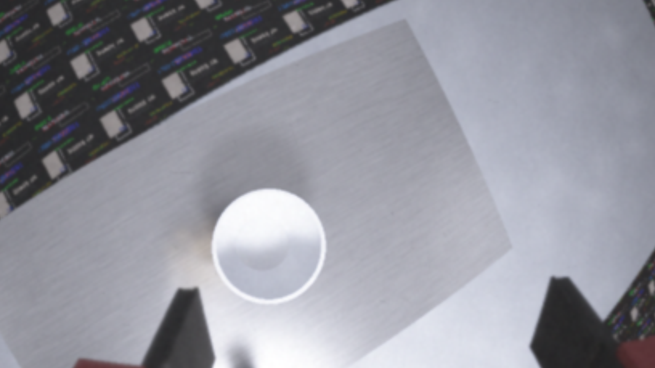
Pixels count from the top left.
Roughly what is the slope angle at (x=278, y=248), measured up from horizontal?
1 deg
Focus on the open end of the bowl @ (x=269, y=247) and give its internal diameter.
9.4 centimeters
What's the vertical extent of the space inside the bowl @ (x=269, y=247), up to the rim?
4.7 centimeters
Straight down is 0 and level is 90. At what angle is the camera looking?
17 deg
